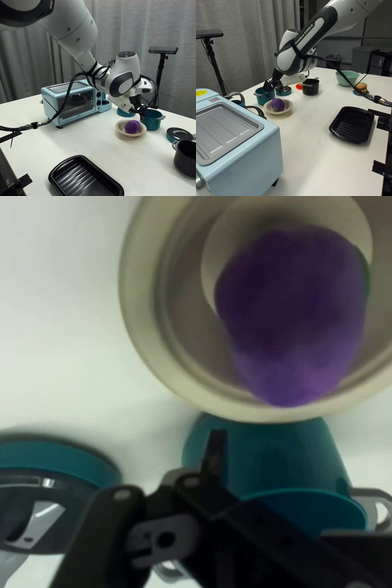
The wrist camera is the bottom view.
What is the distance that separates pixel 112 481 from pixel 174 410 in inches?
2.74

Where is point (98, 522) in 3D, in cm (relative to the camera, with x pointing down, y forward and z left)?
(3.2, 10.3, 2.3)

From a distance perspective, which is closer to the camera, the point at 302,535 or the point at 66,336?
the point at 302,535

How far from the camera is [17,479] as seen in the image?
0.259m

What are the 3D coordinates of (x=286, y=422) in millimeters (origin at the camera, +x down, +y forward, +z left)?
(18, 237, -55)

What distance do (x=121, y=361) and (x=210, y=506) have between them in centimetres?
15.1

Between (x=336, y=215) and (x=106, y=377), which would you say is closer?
(x=336, y=215)

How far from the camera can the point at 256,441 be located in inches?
9.01

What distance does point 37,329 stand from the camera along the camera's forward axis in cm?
22.5

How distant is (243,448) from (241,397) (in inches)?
1.28

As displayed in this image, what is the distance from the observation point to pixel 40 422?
272mm

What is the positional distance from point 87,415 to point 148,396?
42mm

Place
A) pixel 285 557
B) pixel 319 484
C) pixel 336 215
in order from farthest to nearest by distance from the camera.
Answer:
pixel 319 484
pixel 336 215
pixel 285 557

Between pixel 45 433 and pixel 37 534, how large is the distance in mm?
71

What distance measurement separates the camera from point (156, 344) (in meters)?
0.193

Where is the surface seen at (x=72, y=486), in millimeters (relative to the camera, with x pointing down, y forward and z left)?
(60, 266, 77)

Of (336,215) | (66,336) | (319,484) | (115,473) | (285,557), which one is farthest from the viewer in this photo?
(115,473)

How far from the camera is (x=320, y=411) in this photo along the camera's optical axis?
0.733ft

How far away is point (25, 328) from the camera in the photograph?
224mm

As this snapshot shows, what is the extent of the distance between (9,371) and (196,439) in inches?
4.50

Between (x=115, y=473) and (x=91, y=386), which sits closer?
(x=91, y=386)

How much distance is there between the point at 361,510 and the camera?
0.214 metres

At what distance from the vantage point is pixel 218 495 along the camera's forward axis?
0.359 ft
